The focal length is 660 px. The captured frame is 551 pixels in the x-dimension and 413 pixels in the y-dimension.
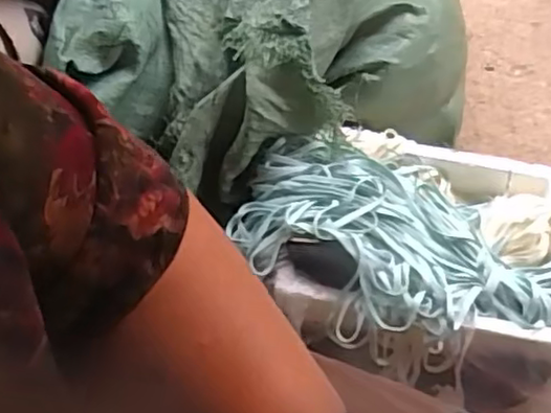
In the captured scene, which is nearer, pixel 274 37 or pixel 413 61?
pixel 274 37

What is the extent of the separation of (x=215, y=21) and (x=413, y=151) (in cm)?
31.0

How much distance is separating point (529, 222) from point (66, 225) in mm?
636

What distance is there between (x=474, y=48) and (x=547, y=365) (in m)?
0.677

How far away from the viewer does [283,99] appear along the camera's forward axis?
77.7 cm

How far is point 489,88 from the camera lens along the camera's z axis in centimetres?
117.5

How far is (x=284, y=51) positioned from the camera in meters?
0.748

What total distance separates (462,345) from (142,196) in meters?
0.533

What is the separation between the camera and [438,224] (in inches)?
30.39

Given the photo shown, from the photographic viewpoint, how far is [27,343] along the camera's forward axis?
22.8 cm

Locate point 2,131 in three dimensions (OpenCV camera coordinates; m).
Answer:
(-0.103, -0.029, 0.251)

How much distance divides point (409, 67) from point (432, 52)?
0.148ft

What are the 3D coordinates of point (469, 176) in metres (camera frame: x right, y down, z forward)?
(0.261, -0.042, 0.876)

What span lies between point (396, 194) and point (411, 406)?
388mm

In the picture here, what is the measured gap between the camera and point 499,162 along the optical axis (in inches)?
34.00

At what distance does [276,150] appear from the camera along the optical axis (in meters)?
0.815

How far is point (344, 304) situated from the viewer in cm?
74.1

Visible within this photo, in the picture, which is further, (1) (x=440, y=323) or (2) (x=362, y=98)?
(2) (x=362, y=98)

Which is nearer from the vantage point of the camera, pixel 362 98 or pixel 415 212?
pixel 415 212

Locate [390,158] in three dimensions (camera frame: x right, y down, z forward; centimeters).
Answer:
(15.3, -6.5, 86.9)

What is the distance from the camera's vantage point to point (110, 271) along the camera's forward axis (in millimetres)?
307
